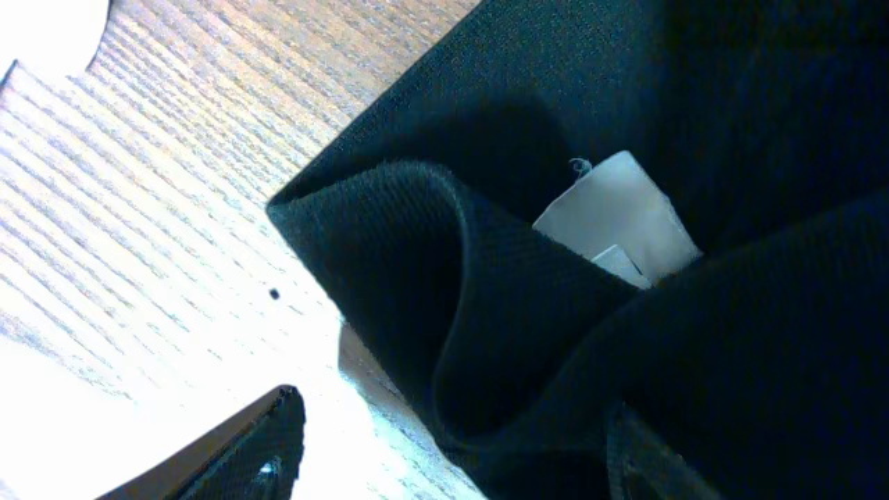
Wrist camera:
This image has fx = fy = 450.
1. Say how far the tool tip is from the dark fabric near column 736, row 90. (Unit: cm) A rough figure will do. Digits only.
8
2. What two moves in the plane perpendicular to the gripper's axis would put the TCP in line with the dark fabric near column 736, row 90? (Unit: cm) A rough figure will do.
right by 5 / up by 6
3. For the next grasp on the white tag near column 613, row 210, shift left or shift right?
right
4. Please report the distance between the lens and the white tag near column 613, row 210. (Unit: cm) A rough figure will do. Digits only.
9
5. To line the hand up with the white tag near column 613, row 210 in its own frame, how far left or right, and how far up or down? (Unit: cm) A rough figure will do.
right by 3 / up by 4
